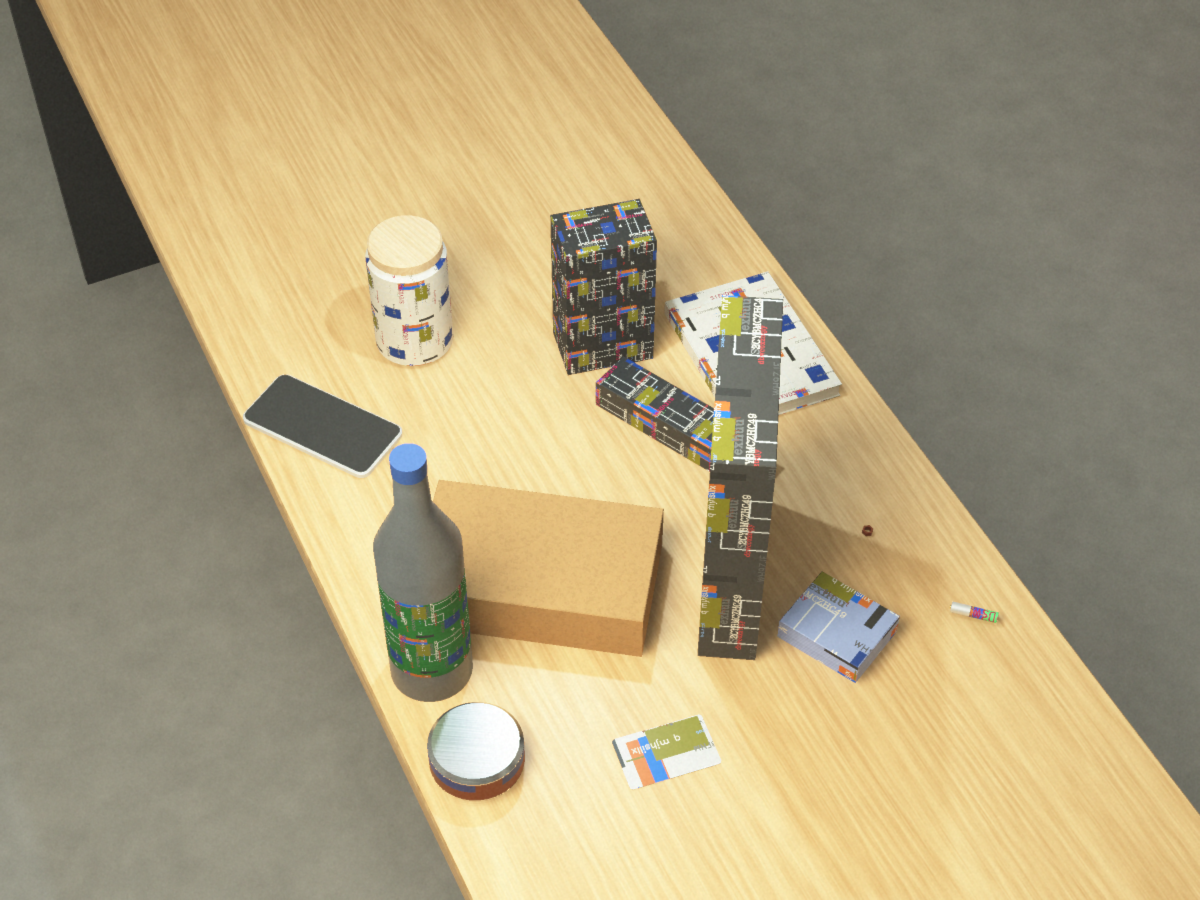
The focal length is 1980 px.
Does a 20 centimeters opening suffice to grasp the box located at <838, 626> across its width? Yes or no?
Yes
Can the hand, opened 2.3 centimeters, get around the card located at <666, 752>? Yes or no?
No
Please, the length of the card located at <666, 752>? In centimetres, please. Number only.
9
